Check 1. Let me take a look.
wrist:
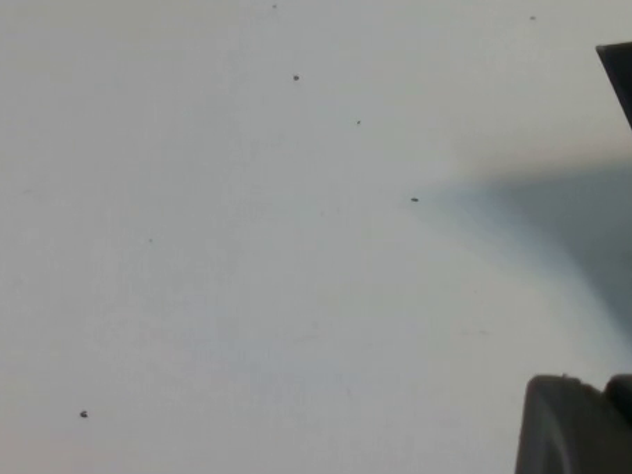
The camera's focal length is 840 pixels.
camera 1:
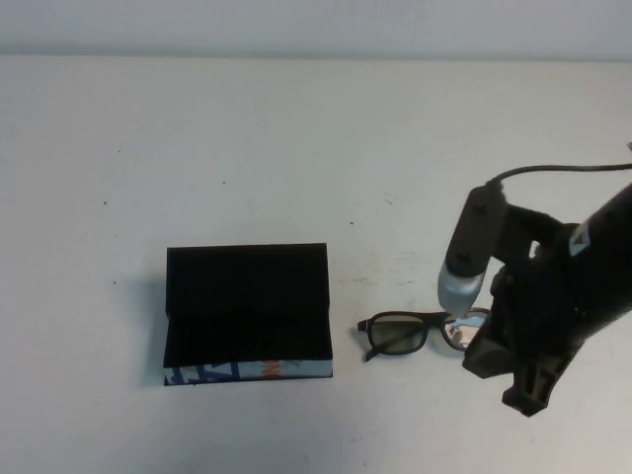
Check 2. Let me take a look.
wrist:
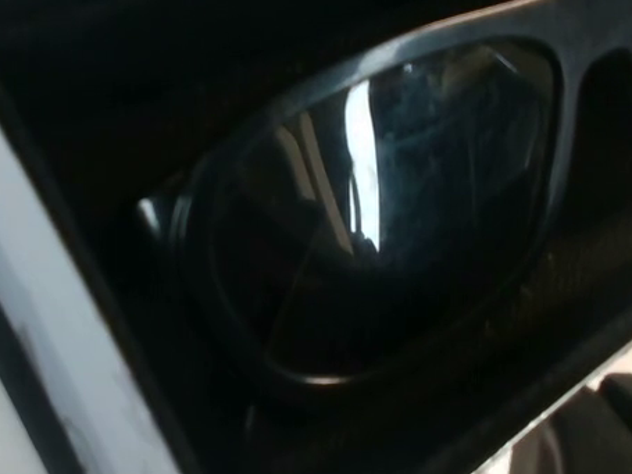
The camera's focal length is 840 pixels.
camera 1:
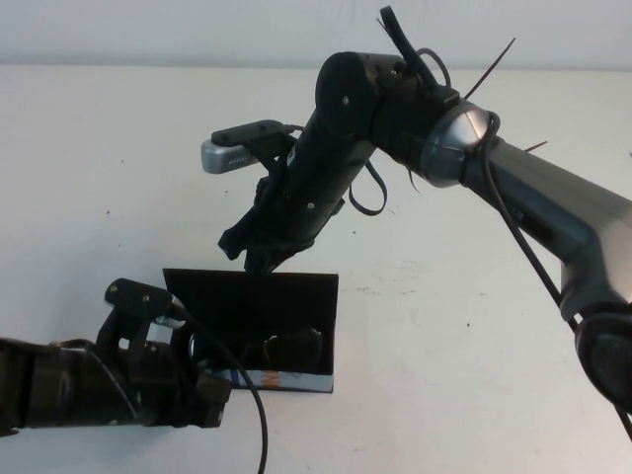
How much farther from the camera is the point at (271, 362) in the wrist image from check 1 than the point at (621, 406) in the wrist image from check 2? 192mm
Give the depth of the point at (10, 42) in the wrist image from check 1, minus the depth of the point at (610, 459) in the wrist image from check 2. 420mm
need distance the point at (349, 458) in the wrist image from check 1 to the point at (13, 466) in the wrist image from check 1 109mm
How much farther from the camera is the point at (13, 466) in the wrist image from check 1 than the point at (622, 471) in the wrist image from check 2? 182mm
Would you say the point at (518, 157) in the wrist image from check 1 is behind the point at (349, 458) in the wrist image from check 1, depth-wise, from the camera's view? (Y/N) Y
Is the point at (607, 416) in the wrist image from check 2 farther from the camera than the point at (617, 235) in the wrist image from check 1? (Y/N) N
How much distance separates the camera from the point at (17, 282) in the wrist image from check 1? 339mm
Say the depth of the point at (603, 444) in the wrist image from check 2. 92mm
